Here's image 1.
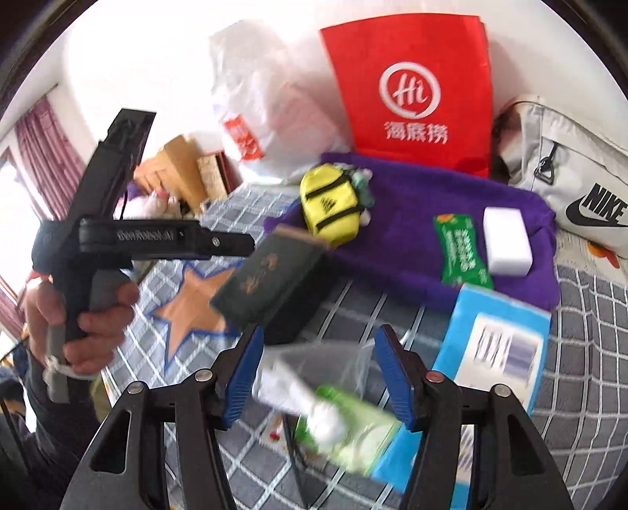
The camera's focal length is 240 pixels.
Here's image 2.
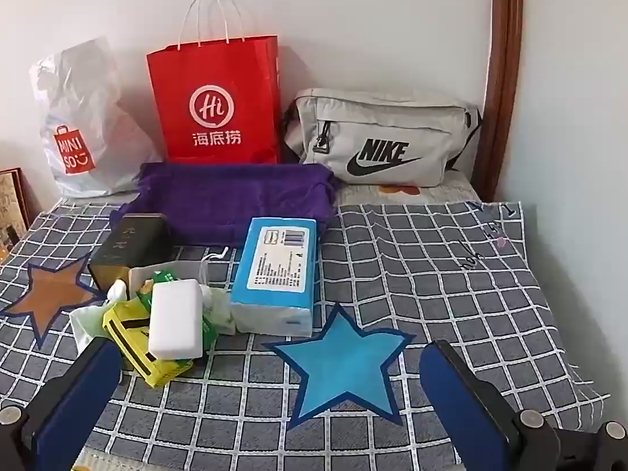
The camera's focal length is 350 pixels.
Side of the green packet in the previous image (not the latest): right.
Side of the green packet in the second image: left.
